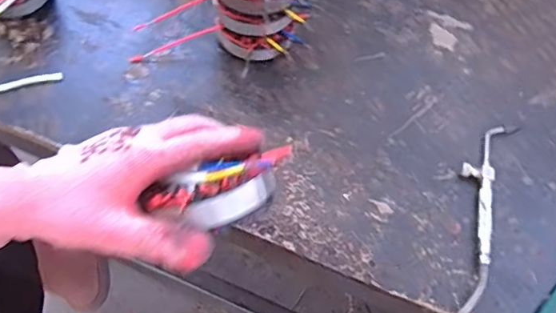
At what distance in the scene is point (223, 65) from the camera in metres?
0.545

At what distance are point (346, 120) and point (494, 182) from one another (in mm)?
162

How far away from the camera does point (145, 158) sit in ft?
0.965

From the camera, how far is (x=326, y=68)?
559 mm

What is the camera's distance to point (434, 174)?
50.6 centimetres

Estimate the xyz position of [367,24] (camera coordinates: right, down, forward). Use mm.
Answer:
(109, -160, 597)

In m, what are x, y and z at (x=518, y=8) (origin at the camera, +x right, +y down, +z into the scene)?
(0.309, -0.191, 0.638)

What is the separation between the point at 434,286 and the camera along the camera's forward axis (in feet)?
1.474

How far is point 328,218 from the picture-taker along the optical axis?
47.0cm

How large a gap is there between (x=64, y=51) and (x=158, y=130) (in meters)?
0.281

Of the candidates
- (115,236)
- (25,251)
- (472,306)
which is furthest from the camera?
(25,251)

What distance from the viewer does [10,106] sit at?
497 mm

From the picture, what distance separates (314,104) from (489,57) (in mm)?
228

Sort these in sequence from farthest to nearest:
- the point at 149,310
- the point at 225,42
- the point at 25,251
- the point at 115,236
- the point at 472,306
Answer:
the point at 149,310 → the point at 25,251 → the point at 225,42 → the point at 472,306 → the point at 115,236

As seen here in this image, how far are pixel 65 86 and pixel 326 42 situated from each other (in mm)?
294

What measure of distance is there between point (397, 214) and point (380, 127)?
99mm

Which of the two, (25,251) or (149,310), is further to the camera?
(149,310)

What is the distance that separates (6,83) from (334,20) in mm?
373

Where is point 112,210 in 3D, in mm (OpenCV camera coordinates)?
(-95, 31, 281)

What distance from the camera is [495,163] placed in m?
0.520

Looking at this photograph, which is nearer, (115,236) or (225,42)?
(115,236)

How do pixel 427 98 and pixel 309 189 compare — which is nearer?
pixel 309 189

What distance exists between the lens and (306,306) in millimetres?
978
